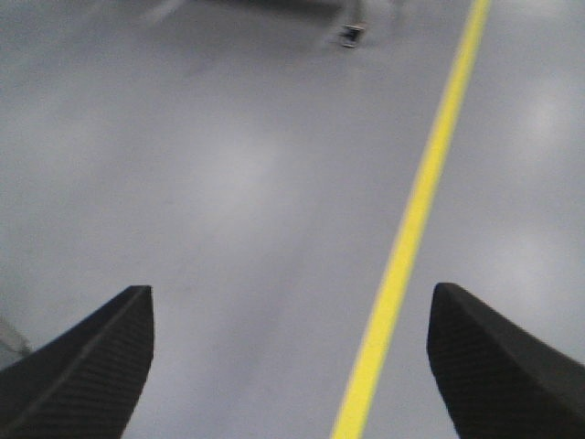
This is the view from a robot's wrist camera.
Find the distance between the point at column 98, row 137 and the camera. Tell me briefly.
Looks like 5.7 ft.
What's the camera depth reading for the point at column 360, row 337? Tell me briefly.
About 3.9 ft from the camera.
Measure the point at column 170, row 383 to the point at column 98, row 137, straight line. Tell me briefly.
Around 3.4 ft.
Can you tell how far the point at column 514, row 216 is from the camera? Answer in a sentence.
It's 4.7 ft away.
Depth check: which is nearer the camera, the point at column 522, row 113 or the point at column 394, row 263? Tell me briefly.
Looks like the point at column 394, row 263.
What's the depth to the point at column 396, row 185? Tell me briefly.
5.1 ft or so.
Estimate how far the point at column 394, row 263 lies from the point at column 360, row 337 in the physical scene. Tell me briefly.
Roughly 0.9 ft.
